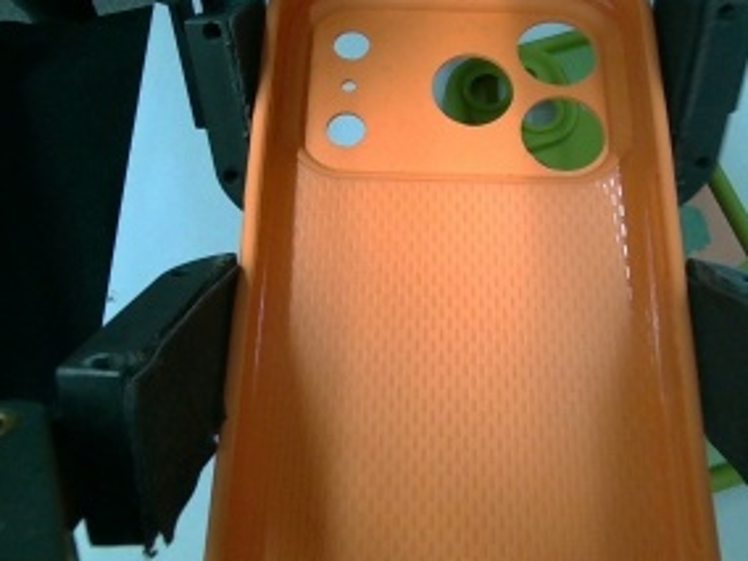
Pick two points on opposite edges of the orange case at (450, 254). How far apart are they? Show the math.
Real size ~ 6.6 cm
Edges: (243, 254), (680, 254)
Size in the image = 680 - 243 = 437 px
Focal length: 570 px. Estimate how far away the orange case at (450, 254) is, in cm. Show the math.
Depth = focal length * real size / size in the image = 570 * 6.6 / 437 = 8.6 cm
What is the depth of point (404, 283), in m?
0.092
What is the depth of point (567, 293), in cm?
9.1
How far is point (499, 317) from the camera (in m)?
0.090
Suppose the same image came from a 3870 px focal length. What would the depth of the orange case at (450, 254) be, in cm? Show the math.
Depth = focal length * real size / size in the image = 3870 * 6.6 / 437 = 58.4 cm
